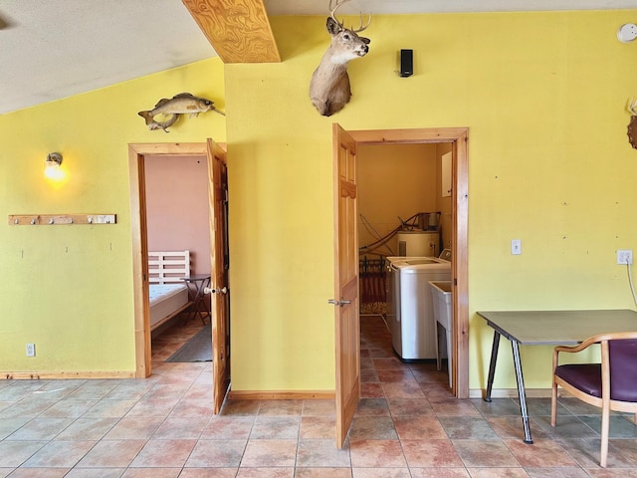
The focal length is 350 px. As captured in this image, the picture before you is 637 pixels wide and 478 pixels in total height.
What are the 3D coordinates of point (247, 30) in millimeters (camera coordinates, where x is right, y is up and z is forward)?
(-456, 1336, 2273)

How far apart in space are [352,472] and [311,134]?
7.48 feet

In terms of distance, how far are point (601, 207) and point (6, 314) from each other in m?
5.17

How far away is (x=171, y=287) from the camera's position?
497 centimetres

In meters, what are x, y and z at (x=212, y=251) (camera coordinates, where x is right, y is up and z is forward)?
(-0.76, -0.09, 2.55)

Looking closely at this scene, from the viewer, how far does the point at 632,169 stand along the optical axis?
2.72 meters

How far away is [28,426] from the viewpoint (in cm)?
248

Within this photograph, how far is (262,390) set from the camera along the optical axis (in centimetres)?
288

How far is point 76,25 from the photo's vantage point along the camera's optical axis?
231 cm

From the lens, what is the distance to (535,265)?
278 centimetres

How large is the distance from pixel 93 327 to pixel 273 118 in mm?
2504

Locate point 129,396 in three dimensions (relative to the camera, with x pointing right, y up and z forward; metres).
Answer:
(-1.56, -1.30, 2.93)

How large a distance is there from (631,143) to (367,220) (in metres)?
3.42

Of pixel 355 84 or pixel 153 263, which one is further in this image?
pixel 153 263

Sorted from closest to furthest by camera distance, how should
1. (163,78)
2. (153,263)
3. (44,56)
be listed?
(44,56), (163,78), (153,263)

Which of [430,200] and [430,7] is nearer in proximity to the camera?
[430,7]

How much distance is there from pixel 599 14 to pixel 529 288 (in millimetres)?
2138

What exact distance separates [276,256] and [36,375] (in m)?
2.56

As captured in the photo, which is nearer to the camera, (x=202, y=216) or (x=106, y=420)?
(x=106, y=420)

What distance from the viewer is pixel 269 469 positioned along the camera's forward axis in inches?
79.2

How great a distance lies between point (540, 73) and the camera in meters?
2.72

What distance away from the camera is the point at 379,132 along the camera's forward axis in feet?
9.09

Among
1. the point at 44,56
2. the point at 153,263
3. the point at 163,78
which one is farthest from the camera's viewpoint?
the point at 153,263
